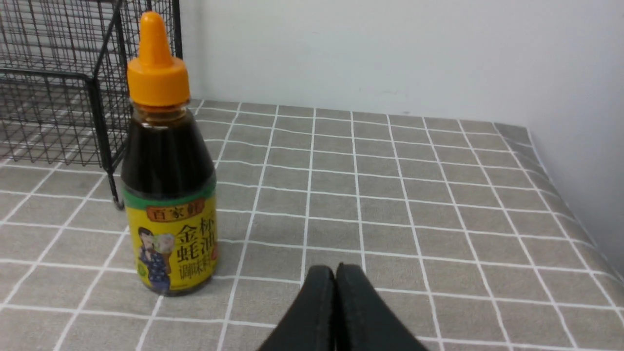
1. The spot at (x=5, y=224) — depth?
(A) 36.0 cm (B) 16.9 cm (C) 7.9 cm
A
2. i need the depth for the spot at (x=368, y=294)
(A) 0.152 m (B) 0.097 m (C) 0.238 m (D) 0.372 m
B
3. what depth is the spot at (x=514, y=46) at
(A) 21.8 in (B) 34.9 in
A
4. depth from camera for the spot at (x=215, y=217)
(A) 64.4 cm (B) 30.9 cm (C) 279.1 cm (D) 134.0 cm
B
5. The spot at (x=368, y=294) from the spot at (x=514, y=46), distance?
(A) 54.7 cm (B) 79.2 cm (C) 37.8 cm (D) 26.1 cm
A
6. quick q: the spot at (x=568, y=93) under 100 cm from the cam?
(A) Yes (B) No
A
